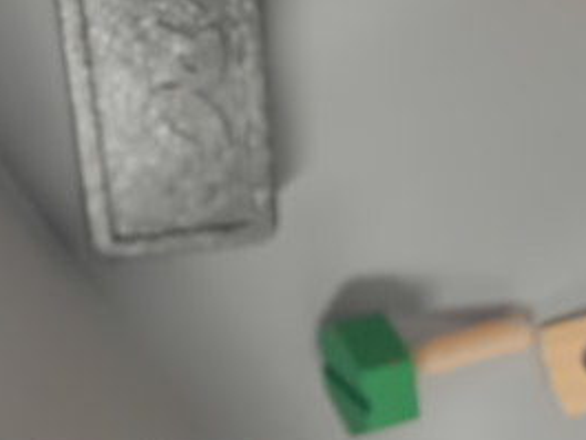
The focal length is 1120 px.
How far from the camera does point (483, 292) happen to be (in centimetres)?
33.5

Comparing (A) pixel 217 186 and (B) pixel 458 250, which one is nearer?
(A) pixel 217 186

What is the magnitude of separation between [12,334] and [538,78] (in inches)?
6.31

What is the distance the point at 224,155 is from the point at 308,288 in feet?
0.195

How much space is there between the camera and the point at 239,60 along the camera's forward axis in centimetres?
28.1

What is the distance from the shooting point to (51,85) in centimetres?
29.4

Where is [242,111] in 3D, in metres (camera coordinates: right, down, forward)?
(-0.013, -0.028, 0.285)

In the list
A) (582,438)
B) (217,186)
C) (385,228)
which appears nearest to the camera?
(217,186)

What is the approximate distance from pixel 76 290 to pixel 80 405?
0.042m

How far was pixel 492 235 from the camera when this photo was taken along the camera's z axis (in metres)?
0.330

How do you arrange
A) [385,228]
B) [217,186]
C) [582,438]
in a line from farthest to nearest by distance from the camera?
[582,438] > [385,228] > [217,186]

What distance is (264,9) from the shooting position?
0.990 feet

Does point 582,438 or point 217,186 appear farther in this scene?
point 582,438

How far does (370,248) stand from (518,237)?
4.3cm

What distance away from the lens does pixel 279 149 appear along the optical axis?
1.033 feet

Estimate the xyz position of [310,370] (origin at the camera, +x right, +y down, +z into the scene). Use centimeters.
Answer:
(0.5, 4.5, 33.7)

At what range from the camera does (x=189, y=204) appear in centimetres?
29.1

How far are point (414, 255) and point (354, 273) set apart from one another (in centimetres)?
1.8

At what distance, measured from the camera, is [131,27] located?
27.4 cm

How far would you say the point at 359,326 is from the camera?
32.0 cm

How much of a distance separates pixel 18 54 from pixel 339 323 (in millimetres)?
117

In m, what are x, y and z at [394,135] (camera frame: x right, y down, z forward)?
(0.028, -0.024, 0.317)
